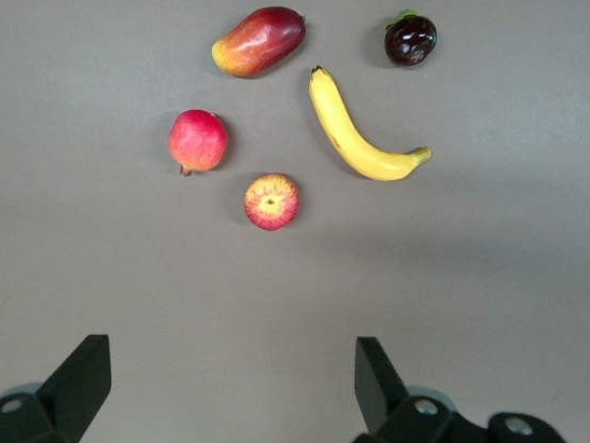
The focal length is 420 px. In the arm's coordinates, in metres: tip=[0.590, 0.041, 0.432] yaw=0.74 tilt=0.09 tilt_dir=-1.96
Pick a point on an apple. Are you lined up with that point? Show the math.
Apple: pixel (270, 202)
Spot straight below the gripper: (275, 212)
Error right in the picture ≈ -0.006 m
Error up in the picture ≈ 0.015 m
Picture right, in the arm's axes = (cos(yaw), sin(yaw)) = (cos(0.74), sin(0.74)) = (0.738, 0.674)
Picture up, in the arm's axes = (-sin(yaw), cos(yaw)) = (-0.674, 0.738)
Move = error right · picture right + error up · picture up = -0.006 · (0.738, 0.674) + 0.015 · (-0.674, 0.738) = (-0.015, 0.007) m
Target = tip + move = (0.590, 0.041) + (-0.015, 0.007) = (0.575, 0.048) m
Distance to move = √((-0.015)² + 0.007²) = 0.017 m
Lined up (within 0.02 m)? 0.017 < 0.02, so yes
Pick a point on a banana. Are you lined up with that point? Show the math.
Banana: pixel (357, 137)
Spot straight below the gripper: (275, 212)
Error right in the picture ≈ 0.107 m
Error up in the picture ≈ 0.093 m
Picture right, in the arm's axes = (cos(yaw), sin(yaw)) = (cos(0.74), sin(0.74)) = (0.738, 0.674)
Picture up, in the arm's axes = (-sin(yaw), cos(yaw)) = (-0.674, 0.738)
Move = error right · picture right + error up · picture up = 0.107 · (0.738, 0.674) + 0.093 · (-0.674, 0.738) = (0.016, 0.141) m
Target = tip + move = (0.590, 0.041) + (0.016, 0.141) = (0.606, 0.182) m
Distance to move = √(0.016² + 0.141²) = 0.142 m
Lined up (within 0.02 m)? 0.142 ≥ 0.02, so no
